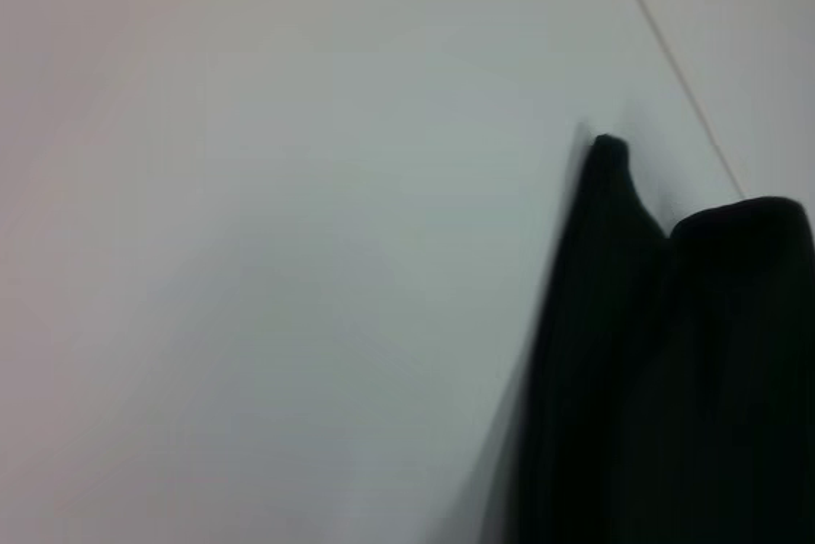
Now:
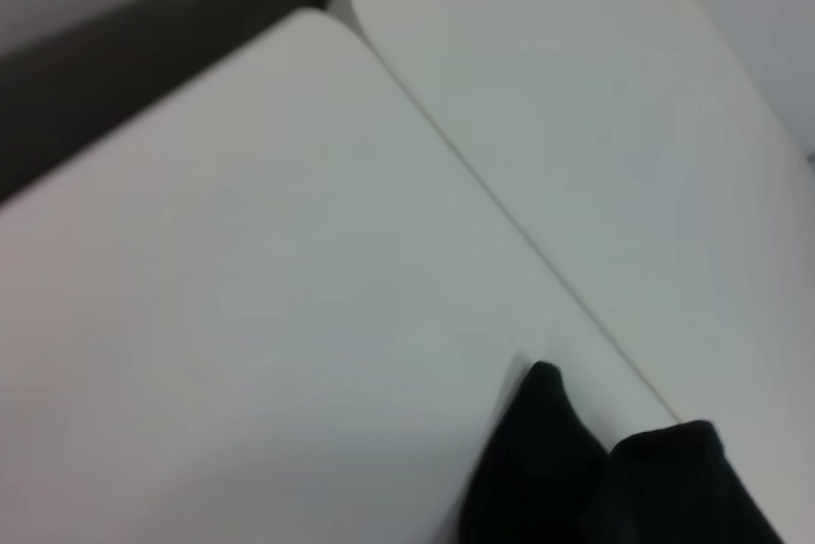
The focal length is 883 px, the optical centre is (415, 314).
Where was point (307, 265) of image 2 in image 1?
out of view
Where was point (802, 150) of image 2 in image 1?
out of view
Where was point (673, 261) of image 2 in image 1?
out of view
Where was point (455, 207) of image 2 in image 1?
out of view
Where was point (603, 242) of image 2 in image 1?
out of view
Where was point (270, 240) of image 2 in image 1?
out of view
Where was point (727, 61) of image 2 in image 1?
out of view
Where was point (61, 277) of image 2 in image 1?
out of view
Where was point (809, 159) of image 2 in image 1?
out of view
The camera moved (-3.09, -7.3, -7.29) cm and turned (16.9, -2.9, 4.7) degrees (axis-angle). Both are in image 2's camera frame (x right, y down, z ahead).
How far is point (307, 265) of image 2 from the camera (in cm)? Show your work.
Same point in image 1: out of view, so can't triangulate
Depth ≈ 28.4 cm
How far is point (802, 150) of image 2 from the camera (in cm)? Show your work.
Same point in image 1: out of view, so can't triangulate
Depth ≈ 90.8 cm
